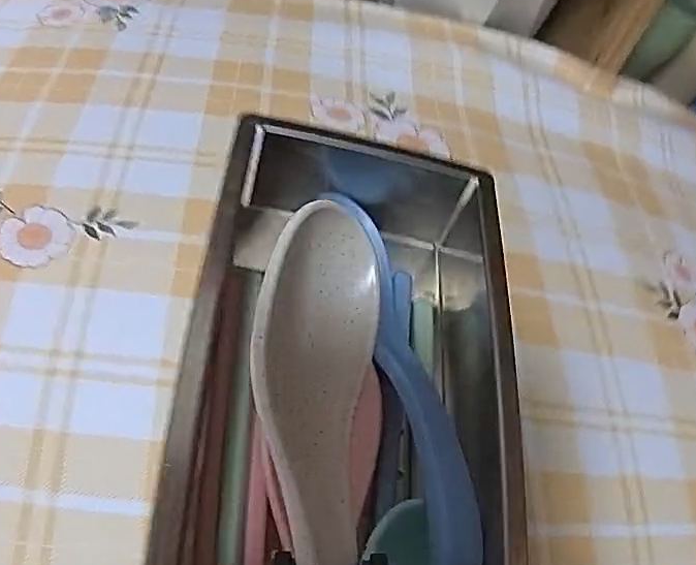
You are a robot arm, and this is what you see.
Compared with the surface at (135, 534), the surface at (607, 435) is farther from the lens by 7cm.
Looking through the camera, the surface at (498, 404) is about 18cm away.
The surface at (135, 534) and the surface at (593, 299) are 22cm apart.
The distance from the camera to the surface at (4, 217) comes out to 22cm.
Of the surface at (593, 299) and the surface at (566, 190), the one with the larger depth is the surface at (566, 190).
The surface at (153, 199) has a depth from the camera of 24cm.
